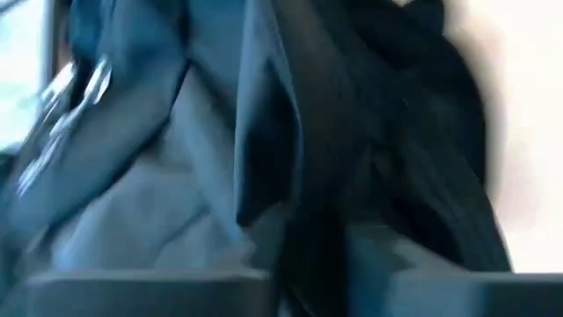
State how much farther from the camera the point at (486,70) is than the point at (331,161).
0.056 m
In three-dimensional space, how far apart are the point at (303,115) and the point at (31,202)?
0.245 m
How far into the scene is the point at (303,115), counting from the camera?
0.103 m
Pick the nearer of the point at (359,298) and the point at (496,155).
the point at (359,298)
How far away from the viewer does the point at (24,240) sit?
0.235 m
